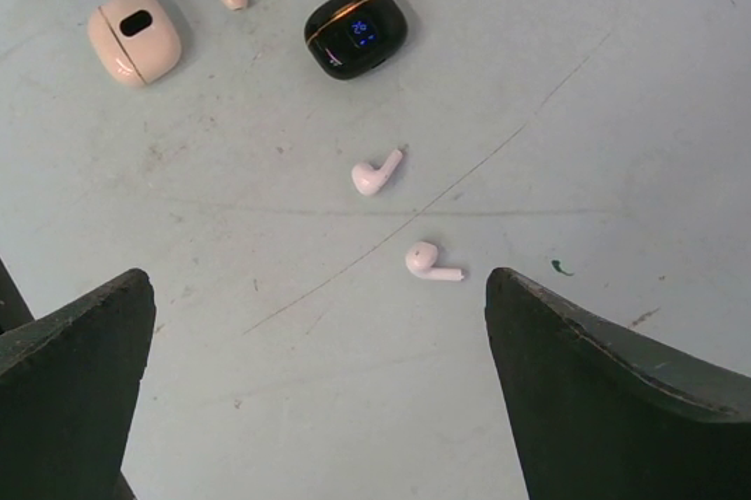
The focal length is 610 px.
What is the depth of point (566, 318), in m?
0.104
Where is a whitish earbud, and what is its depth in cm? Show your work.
Pixel: (423, 255)
Edges: (411, 248), (447, 281)
Size in pixels = √((447 − 411)² + (281 − 248)²) = 49 px
Actual size ≈ 2.5 cm
Distance = focal length × actual size ÷ size in pixels = 610 × 2.5 ÷ 49 = 31.1 cm
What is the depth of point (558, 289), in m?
0.312
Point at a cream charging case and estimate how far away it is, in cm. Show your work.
Pixel: (129, 28)
Edges: (111, 0), (158, 78)
Size in pixels = √((158 − 111)² + (78 − 0)²) = 91 px
Actual size ≈ 5.2 cm
Distance = focal length × actual size ÷ size in pixels = 610 × 5.2 ÷ 91 = 34.9 cm
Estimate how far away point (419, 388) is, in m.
0.310
